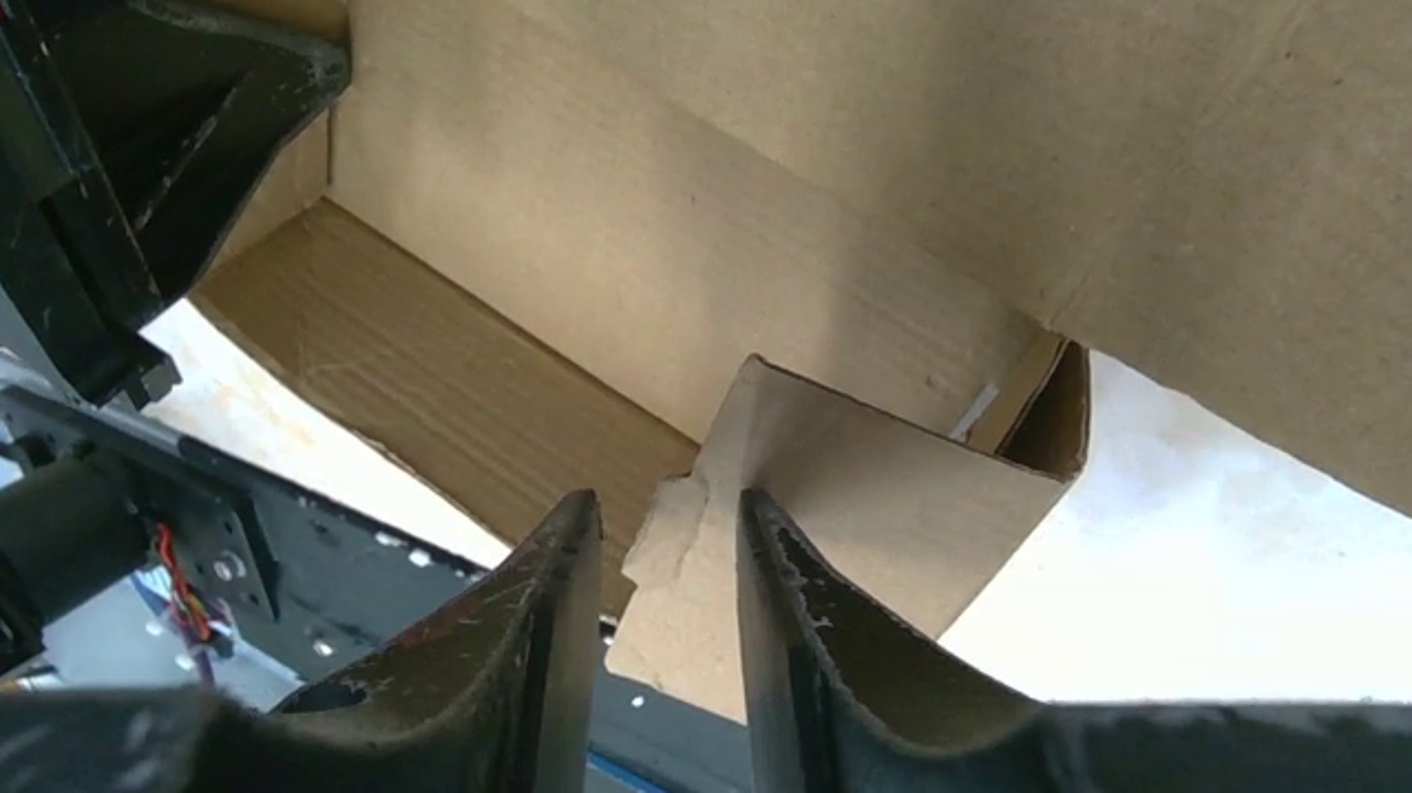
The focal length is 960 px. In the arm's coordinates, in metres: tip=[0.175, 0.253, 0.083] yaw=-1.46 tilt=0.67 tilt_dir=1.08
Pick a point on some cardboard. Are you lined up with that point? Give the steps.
Cardboard: at (1212, 80)
Going straight down, the gripper lands at: (678, 498)
Error right in the picture: about 0.059 m
Error up in the picture: about 0.072 m
Picture right, in the arm's axes = (cos(yaw), sin(yaw)) = (cos(-1.46), sin(-1.46)) = (0.111, -0.994)
Picture up, in the arm's axes = (-sin(yaw), cos(yaw)) = (0.994, 0.111)
Move = error right * picture right + error up * picture up = 0.059 * (0.111, -0.994) + 0.072 * (0.994, 0.111) = (0.078, -0.051) m
Goal = tip + move = (0.175, 0.253) + (0.078, -0.051) = (0.253, 0.202) m
Length of the move = sqrt(0.078^2 + (-0.051)^2) = 0.093 m
Lined up (within 0.02 m)? 0.093 >= 0.02, so no
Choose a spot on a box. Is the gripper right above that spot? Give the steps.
Box: at (533, 275)
Going straight down, the gripper lands at: (678, 498)
Error right in the picture: about -0.086 m
Error up in the picture: about -0.006 m, after correcting for the viewing angle (in raw pixels, the point is above the landing spot)
Picture right, in the arm's axes = (cos(yaw), sin(yaw)) = (cos(-1.46), sin(-1.46)) = (0.111, -0.994)
Picture up, in the arm's axes = (-sin(yaw), cos(yaw)) = (0.994, 0.111)
Move = error right * picture right + error up * picture up = -0.086 * (0.111, -0.994) + (-0.006) * (0.994, 0.111) = (-0.016, 0.085) m
Goal = tip + move = (0.175, 0.253) + (-0.016, 0.085) = (0.159, 0.338) m
Length of the move = sqrt((-0.016)^2 + 0.085^2) = 0.086 m
Lined up (within 0.02 m)? 0.086 >= 0.02, so no
